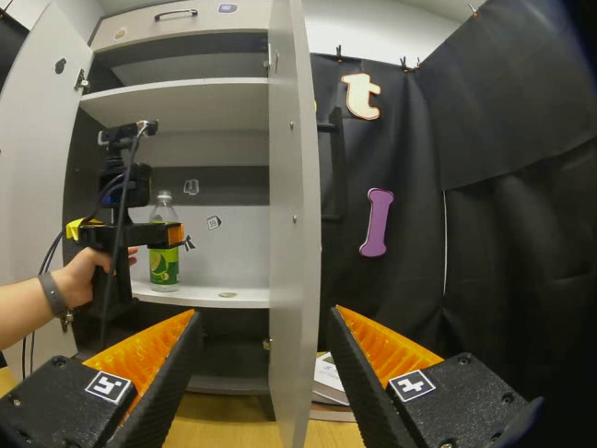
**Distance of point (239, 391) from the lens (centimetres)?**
42.9 cm, roughly.

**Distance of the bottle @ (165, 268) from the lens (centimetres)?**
52.7 cm, roughly.

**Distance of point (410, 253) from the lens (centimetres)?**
109.3 cm, roughly.

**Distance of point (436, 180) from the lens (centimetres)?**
111.0 cm, roughly.

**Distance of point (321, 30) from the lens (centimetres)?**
103.2 cm, roughly.

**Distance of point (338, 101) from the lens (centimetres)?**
103.0 cm, roughly.

